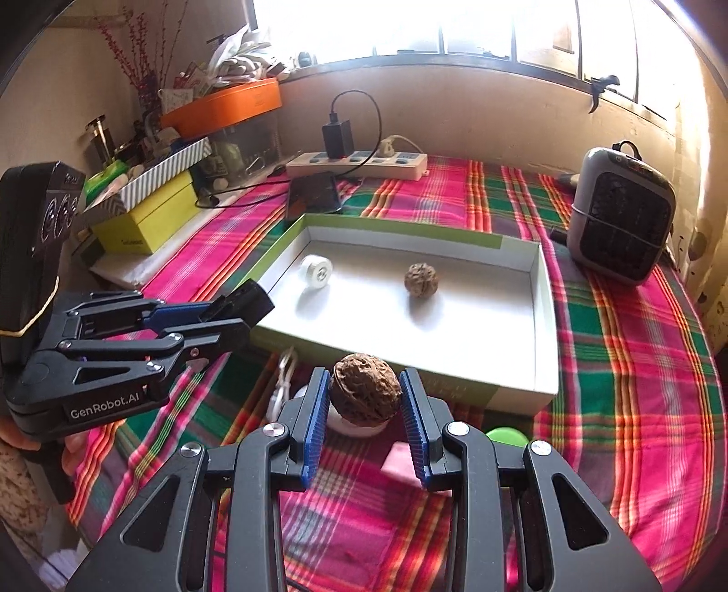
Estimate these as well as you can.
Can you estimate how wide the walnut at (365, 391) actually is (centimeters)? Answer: Approximately 2.8 centimeters.
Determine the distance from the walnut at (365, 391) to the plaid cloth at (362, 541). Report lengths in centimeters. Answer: Approximately 9.8 centimeters.
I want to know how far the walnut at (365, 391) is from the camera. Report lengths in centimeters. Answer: Approximately 10.3 centimeters.
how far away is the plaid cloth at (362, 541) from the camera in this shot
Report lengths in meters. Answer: Approximately 0.114 meters.
